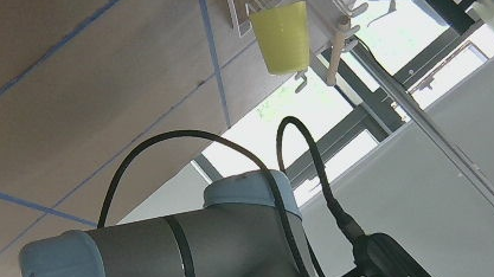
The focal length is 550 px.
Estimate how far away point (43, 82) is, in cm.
64.1
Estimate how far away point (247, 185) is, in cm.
48.3
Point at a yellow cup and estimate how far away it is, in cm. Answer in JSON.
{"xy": [281, 30], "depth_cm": 69.5}
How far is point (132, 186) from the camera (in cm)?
122.4
